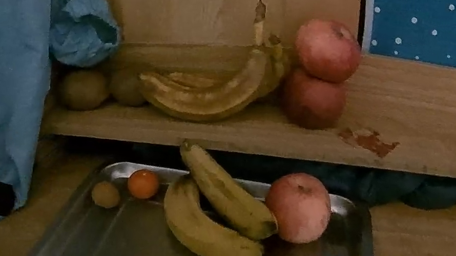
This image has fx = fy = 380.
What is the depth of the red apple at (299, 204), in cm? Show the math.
True span ≈ 6.4 cm
Opposite edges: (287, 175), (314, 240)
Span in the image = √((314 - 287)² + (240 - 175)²) = 70 px
Distance = focal length · true span / span in the image = 380 · 6.4 / 70 = 34.7 cm
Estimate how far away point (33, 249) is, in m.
0.323
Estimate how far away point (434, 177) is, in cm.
36.7
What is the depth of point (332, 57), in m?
0.338
